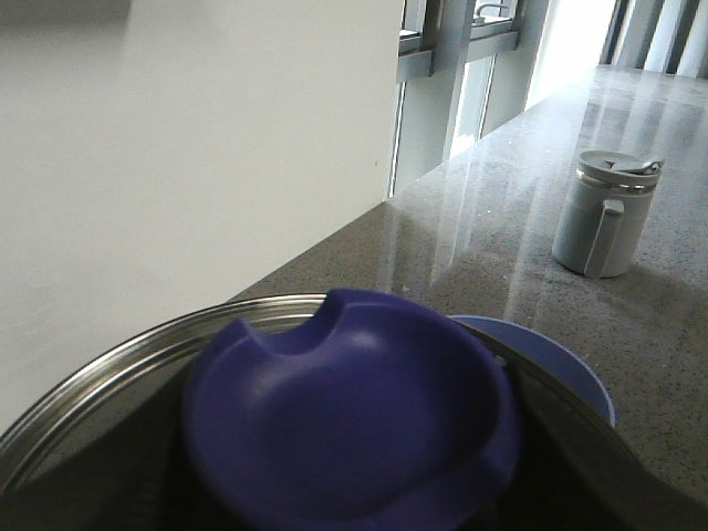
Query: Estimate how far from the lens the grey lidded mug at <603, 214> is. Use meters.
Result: 0.570 meters.
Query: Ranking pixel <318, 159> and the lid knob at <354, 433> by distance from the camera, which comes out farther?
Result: Pixel <318, 159>.
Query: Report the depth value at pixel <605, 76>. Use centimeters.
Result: 181.5 centimeters.
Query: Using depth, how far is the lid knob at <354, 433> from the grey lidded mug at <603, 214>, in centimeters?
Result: 54.7 centimeters.
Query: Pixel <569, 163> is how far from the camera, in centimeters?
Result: 97.5 centimeters.
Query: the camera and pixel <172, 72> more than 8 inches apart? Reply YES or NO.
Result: YES.
